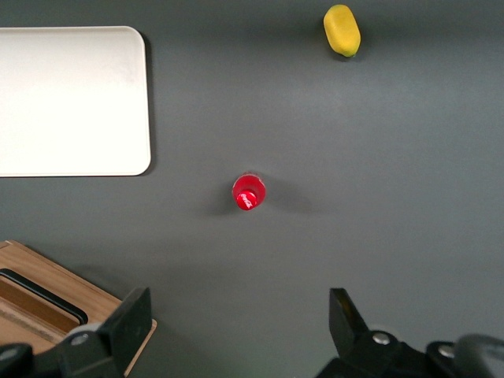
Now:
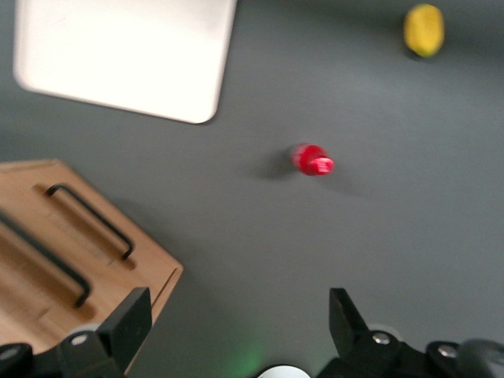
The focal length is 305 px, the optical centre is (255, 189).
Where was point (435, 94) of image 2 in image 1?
[374, 90]
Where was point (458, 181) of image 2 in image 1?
[424, 175]
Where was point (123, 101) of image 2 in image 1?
[61, 169]
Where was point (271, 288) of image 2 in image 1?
[252, 327]
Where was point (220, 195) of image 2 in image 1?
[177, 242]
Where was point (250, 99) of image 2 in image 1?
[184, 139]
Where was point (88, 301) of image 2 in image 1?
out of view
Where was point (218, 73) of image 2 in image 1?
[146, 120]
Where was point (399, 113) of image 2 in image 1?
[341, 118]
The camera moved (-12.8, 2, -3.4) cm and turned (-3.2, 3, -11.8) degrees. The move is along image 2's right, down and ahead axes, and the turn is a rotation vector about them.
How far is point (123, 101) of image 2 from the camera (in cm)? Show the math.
Match in image 1: (61, 169)
Lens distortion: small
With the camera's turn undone = (61, 169) rotated by (3.2, -3, 11.8) degrees = (46, 108)
Shift in x = 46 − 123 = -77 px
Pixels from centre = 46 − 255 = -209 px
Depth = (focal length × move right − pixels from centre × move ahead) / shift = (305 × (-12.8) − (-209) × (-3.4)) / (-77) = (-3904 − 710.6) / (-77) = -4614.6 / (-77) = 59.9 cm
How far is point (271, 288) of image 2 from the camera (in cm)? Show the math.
Match in image 1: (252, 327)
Lens distortion: small
With the camera's turn undone = (252, 327) rotated by (3.2, -3, 11.8) degrees = (210, 303)
Shift in x = 210 − 271 = -61 px
Pixels from centre = 210 − 255 = -45 px
Depth = (focal length × move right − pixels from centre × move ahead) / shift = (305 × (-12.8) − (-45) × (-3.4)) / (-61) = (-3904 − 153) / (-61) = -4057 / (-61) = 66.5 cm
